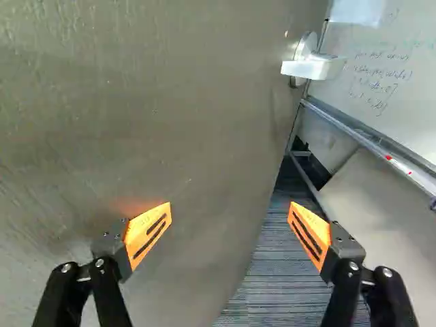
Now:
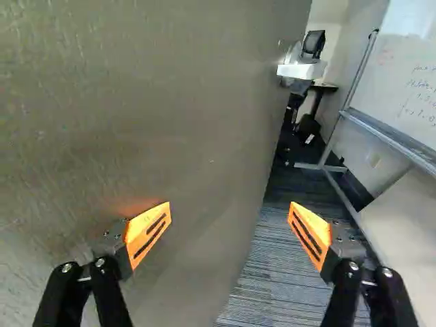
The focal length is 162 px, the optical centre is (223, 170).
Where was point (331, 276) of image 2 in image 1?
on the gripper
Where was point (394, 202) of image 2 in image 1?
[347, 178]
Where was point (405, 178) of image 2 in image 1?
[355, 156]
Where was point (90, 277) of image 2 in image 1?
on the gripper
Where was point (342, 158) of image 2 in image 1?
[307, 143]
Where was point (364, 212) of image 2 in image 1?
[323, 190]
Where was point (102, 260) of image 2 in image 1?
on the gripper
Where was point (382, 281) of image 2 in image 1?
on the gripper
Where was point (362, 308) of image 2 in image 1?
hidden
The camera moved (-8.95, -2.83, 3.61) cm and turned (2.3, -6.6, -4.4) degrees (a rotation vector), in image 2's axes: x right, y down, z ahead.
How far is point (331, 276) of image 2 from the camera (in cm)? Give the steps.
Same point in image 1: it moves with the camera, so can't triangulate
Depth by eye ≈ 11.0 cm
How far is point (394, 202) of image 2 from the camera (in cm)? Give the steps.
Same point in image 1: (347, 178)
Lens distortion: too large to triangulate
Depth by eye ≈ 100.6 cm
